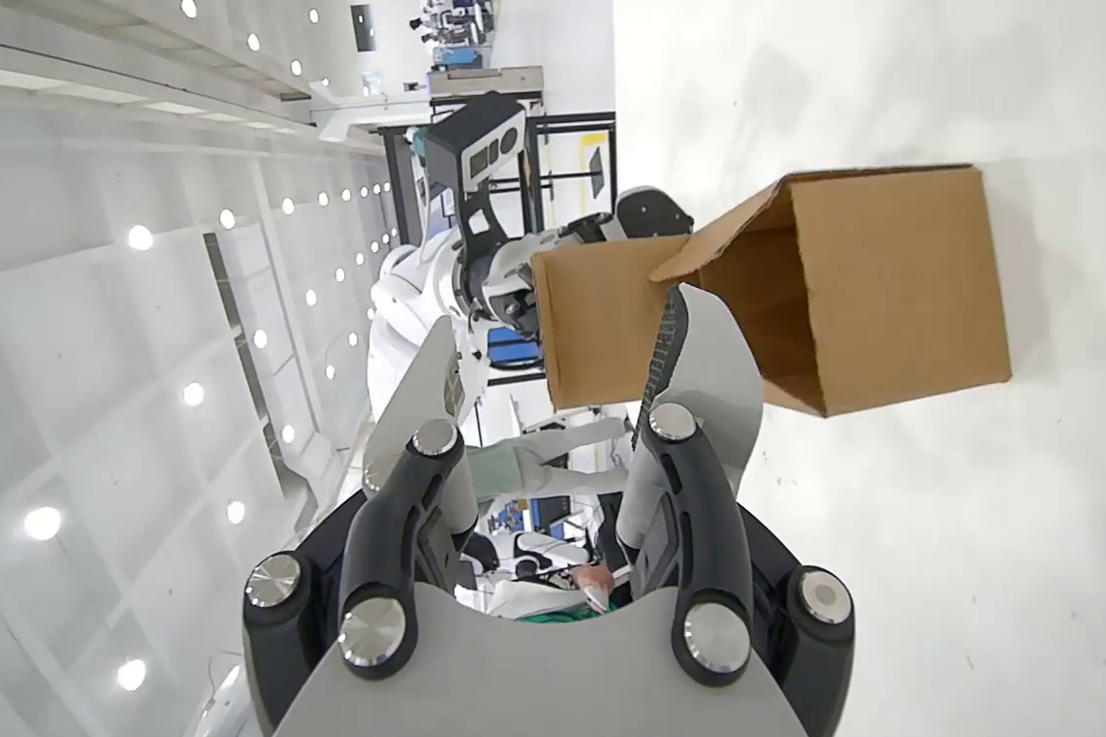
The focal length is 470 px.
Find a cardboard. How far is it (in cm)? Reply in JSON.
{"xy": [859, 286], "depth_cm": 15.4}
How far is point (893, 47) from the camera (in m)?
0.186
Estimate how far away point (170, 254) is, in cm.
440.0
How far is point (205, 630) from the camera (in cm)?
437.4
